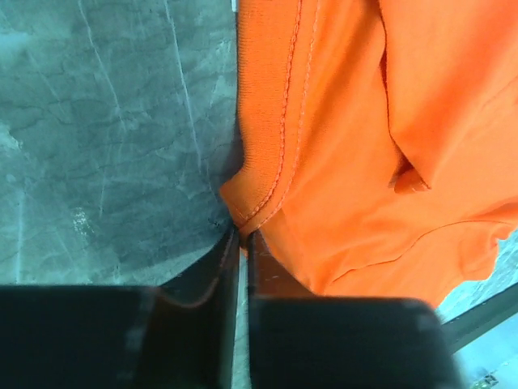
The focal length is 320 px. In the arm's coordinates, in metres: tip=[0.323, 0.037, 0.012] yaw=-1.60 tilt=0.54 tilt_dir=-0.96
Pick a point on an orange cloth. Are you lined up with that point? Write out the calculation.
Orange cloth: at (376, 181)
Spot straight below the gripper: (243, 231)
Gap right in the picture ~ 0.076 m
Gap up in the picture ~ 0.011 m
Picture right, in the arm's axes = (cos(yaw), sin(yaw)) = (cos(-1.60), sin(-1.60)) = (-0.029, -1.000)
Picture up, in the arm's axes = (-sin(yaw), cos(yaw)) = (1.000, -0.029)
Move = gap right * picture right + gap up * picture up = 0.076 * (-0.029, -1.000) + 0.011 * (1.000, -0.029) = (0.009, -0.076) m
Goal = tip + move = (0.323, 0.037) + (0.009, -0.076) = (0.332, -0.039) m
Length of the move = sqrt(0.009**2 + (-0.076)**2) = 0.077 m
Lined up (within 0.02 m)? 0.077 >= 0.02, so no
